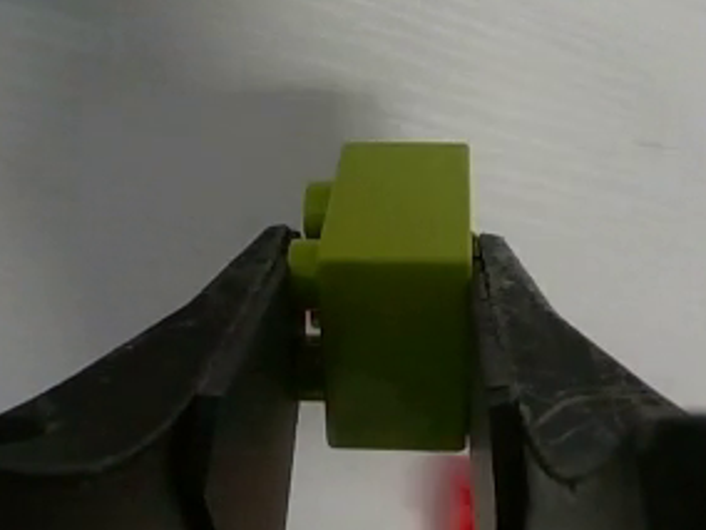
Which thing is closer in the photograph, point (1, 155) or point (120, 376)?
point (120, 376)

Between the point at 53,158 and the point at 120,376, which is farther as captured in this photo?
the point at 53,158

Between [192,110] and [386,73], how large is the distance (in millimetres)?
36

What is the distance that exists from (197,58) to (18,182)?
4.0cm

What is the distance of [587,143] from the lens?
0.619ft

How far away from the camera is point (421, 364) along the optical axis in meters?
0.131

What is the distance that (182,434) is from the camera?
0.079 meters

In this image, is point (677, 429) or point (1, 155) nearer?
point (677, 429)

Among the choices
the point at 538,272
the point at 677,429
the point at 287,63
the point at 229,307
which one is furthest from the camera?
the point at 538,272

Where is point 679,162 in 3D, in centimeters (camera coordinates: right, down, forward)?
(6.6, -2.1, 19.3)

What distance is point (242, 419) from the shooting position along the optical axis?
9.4cm

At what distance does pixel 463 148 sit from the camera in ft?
0.489

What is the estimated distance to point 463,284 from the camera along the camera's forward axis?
0.124 metres

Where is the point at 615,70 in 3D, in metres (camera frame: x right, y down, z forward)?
(0.050, -0.037, 0.182)

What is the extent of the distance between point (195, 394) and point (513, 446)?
0.028m

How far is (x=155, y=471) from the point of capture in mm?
70

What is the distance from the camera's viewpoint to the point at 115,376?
0.092 metres

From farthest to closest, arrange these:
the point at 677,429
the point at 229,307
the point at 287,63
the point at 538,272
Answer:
the point at 538,272, the point at 287,63, the point at 229,307, the point at 677,429

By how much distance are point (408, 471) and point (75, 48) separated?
117mm

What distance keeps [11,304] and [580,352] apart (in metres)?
0.130

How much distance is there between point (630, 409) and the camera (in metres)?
0.081

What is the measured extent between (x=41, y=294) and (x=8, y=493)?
15.1 centimetres

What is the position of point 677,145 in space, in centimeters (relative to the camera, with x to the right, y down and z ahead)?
(6.5, -2.4, 19.1)
